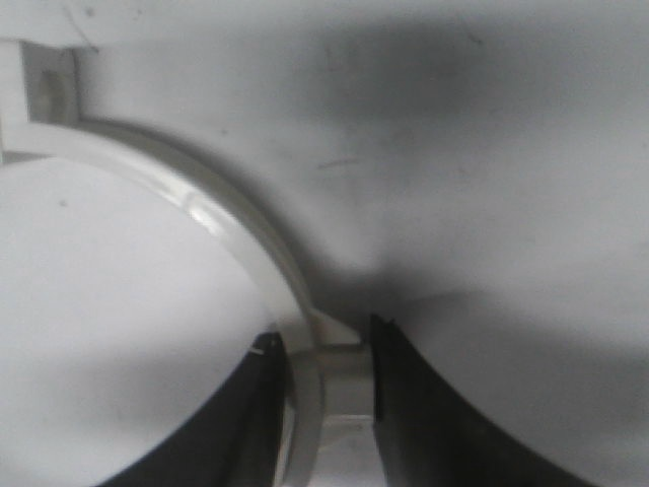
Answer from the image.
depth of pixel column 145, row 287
4.8 in

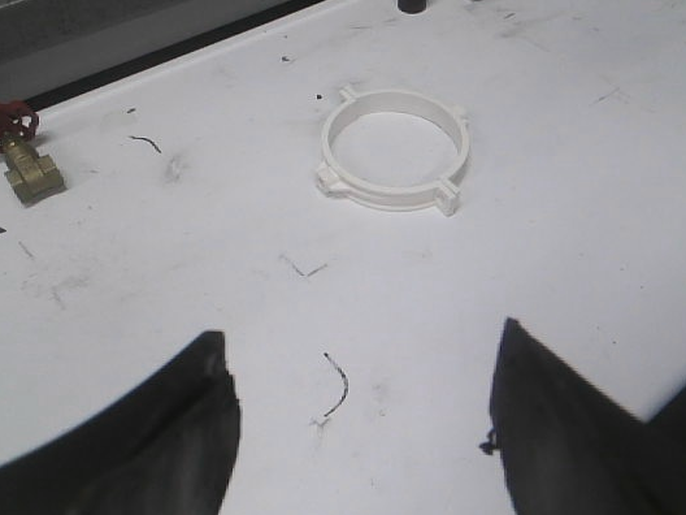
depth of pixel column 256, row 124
21.3 in

